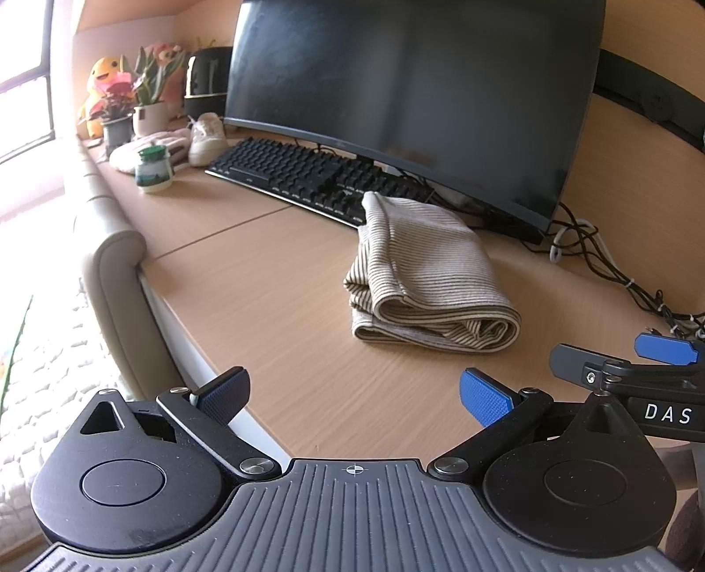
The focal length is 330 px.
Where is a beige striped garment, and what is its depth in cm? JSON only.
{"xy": [423, 273], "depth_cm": 29.4}
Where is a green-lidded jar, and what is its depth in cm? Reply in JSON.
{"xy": [152, 170], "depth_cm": 47.6}
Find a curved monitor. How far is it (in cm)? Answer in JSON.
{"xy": [414, 97], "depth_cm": 38.3}
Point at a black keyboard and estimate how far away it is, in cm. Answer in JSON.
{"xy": [308, 176], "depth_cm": 49.6}
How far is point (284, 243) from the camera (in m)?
0.411
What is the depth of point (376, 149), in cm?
45.6
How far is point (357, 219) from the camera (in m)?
0.443
